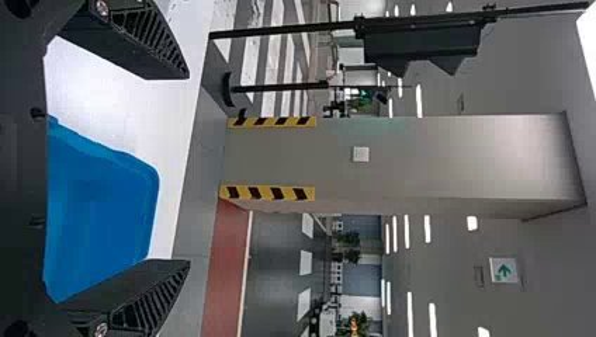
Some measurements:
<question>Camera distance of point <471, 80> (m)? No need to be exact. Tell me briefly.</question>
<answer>About 4.2 m.</answer>
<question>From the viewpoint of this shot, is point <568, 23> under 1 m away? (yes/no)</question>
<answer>No.</answer>
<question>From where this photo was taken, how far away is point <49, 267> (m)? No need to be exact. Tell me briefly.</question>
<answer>The camera is 0.4 m from point <49, 267>.</answer>
